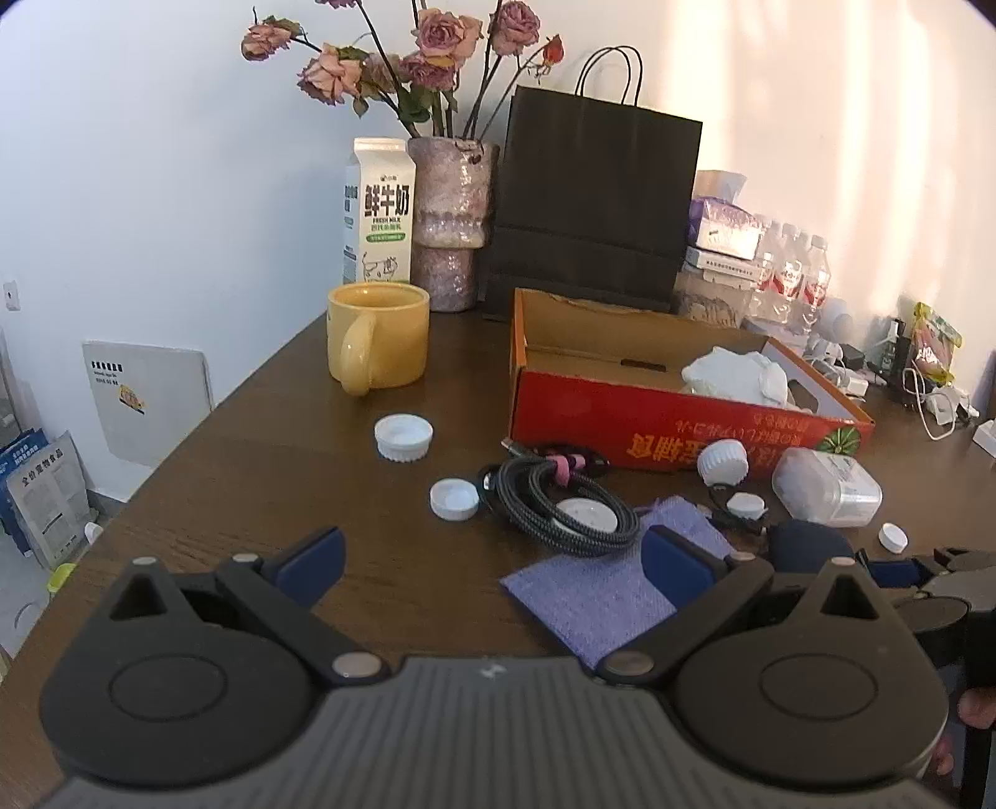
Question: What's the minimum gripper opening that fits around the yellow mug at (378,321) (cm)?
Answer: 9.2

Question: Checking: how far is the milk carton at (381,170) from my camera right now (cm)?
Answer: 49.5

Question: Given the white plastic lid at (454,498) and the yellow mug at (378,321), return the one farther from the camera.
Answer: yellow mug

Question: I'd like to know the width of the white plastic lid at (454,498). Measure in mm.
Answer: 30

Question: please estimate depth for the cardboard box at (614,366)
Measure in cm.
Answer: 53.1

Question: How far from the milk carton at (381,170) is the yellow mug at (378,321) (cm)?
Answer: 24.9

